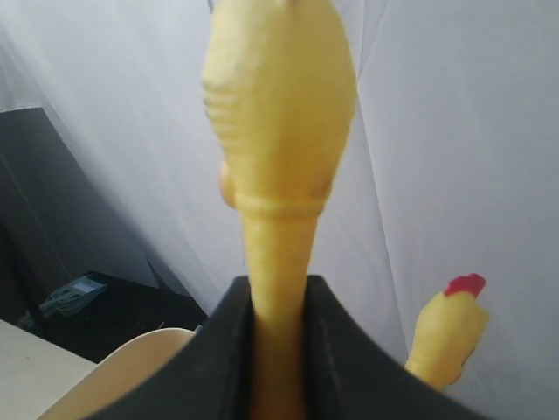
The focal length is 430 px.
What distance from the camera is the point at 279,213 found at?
0.298ft

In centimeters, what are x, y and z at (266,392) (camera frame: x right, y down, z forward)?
(-0.3, 4.6, 9.9)

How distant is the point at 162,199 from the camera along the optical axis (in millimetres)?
608

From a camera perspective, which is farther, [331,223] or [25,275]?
[25,275]

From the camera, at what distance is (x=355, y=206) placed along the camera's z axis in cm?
40.9

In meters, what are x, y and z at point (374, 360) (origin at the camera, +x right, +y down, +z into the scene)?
(0.017, 0.029, 0.075)

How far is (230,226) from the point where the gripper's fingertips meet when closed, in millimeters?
415

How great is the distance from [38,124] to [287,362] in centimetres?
106.0

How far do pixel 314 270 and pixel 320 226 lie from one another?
65mm

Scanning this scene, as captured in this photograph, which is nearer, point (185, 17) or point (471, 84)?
point (471, 84)

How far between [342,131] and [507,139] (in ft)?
0.853

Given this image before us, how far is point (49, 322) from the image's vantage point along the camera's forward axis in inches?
41.66

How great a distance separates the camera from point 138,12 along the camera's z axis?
0.457m

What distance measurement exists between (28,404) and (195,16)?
1.801ft

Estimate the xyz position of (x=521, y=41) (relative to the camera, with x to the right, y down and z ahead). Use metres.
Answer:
(0.152, -0.094, 0.272)

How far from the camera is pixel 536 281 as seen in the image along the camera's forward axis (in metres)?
0.339

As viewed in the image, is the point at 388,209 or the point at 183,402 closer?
the point at 183,402

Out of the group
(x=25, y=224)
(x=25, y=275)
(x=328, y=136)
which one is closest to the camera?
(x=328, y=136)

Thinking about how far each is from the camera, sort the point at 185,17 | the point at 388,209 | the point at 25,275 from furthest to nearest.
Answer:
the point at 25,275 > the point at 185,17 > the point at 388,209

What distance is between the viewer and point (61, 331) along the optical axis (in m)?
1.018

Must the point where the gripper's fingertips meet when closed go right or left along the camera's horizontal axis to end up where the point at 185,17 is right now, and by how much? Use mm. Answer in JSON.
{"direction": "left", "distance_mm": 89}

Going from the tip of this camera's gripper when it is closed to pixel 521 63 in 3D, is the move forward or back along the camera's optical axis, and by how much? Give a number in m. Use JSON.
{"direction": "forward", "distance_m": 0.157}

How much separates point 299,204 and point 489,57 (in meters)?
0.256

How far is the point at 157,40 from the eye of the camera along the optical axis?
458mm

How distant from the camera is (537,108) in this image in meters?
0.283

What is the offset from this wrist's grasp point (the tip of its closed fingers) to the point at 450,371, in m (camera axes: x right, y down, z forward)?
(0.108, 0.080, 0.150)
